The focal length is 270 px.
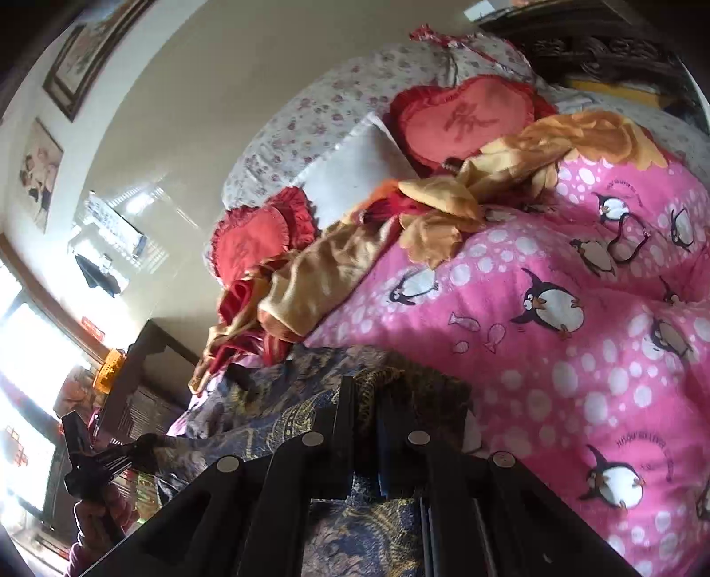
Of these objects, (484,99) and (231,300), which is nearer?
(231,300)

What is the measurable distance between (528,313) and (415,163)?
1.918 feet

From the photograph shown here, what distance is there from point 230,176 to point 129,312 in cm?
137.2

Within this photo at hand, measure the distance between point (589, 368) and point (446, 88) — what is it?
78.3 centimetres

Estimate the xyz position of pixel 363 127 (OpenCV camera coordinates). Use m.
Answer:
(0.015, -0.489, 0.592)

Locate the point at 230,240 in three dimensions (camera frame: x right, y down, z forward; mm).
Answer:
(-393, -229, 760)

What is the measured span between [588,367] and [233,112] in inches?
49.02

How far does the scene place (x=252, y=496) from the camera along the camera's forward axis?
61 mm

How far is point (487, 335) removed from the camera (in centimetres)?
17.5

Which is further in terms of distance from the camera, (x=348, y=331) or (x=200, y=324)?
(x=200, y=324)

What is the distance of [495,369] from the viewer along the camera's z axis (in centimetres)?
16.3

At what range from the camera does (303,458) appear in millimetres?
68

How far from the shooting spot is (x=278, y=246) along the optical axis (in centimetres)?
65.2

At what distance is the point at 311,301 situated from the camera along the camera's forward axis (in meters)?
0.314

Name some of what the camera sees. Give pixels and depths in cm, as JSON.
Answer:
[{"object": "garment", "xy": [275, 400], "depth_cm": 26.0}]

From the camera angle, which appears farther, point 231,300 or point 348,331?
point 231,300

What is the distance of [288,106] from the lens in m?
0.625

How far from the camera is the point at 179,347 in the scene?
1617 millimetres
